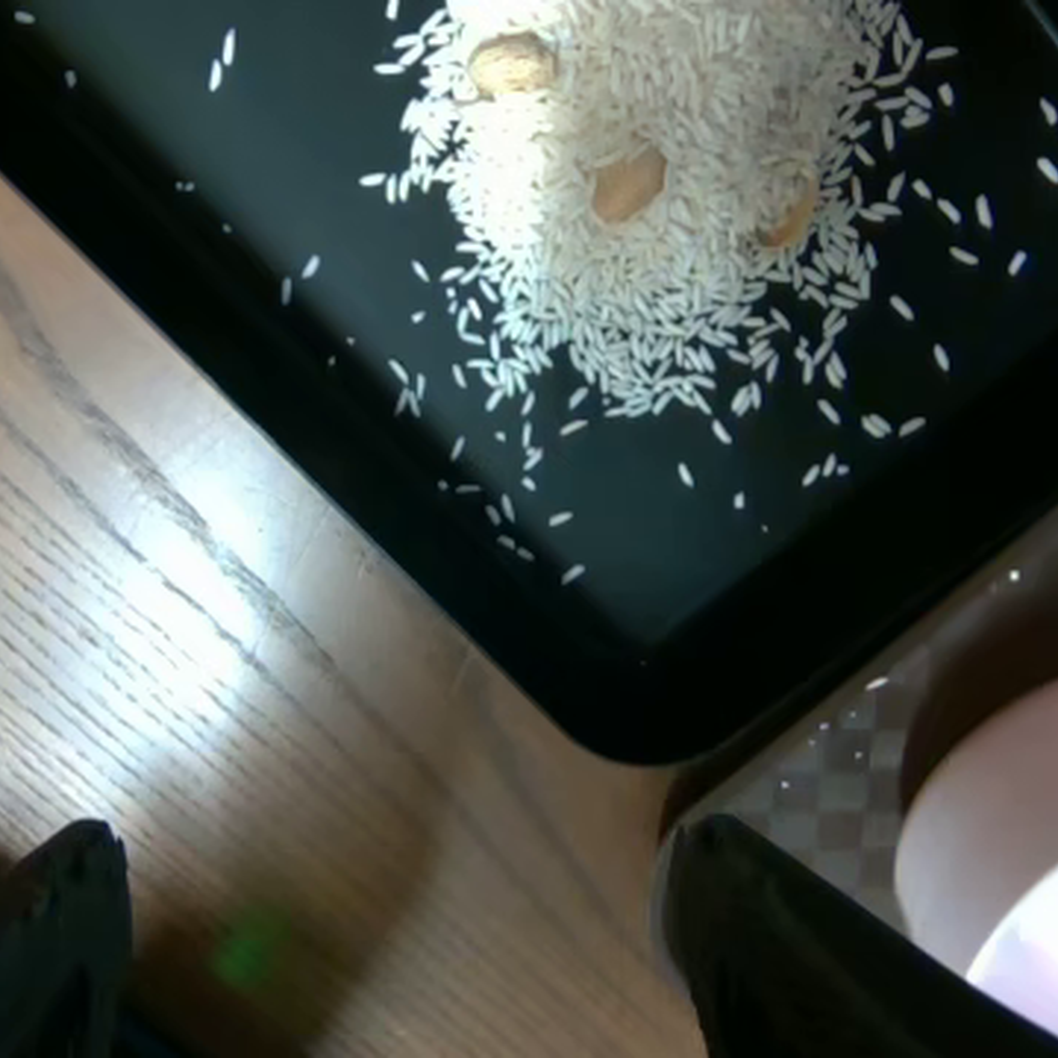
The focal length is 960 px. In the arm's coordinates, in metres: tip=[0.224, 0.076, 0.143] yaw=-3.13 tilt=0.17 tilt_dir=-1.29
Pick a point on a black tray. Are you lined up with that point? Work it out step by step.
Black tray: pixel (727, 606)
Going straight down, the gripper lands at: (417, 495)
Error right in the image: about 0.079 m
Error up in the image: about -0.027 m
Image right, in the arm's axes = (cos(yaw), sin(yaw)) = (cos(-3.13), sin(-3.13)) = (-1.000, -0.012)
Image up, in the arm's axes = (-sin(yaw), cos(yaw)) = (0.012, -1.000)
Move = error right * image right + error up * image up = 0.079 * (-1.000, -0.012) + (-0.027) * (0.012, -1.000) = (-0.079, 0.026) m
Target = tip + move = (0.224, 0.076) + (-0.079, 0.026) = (0.145, 0.102) m
Distance to move = sqrt((-0.079)^2 + 0.026^2) = 0.083 m
Lined up (within 0.02 m)? 0.083 >= 0.02, so no
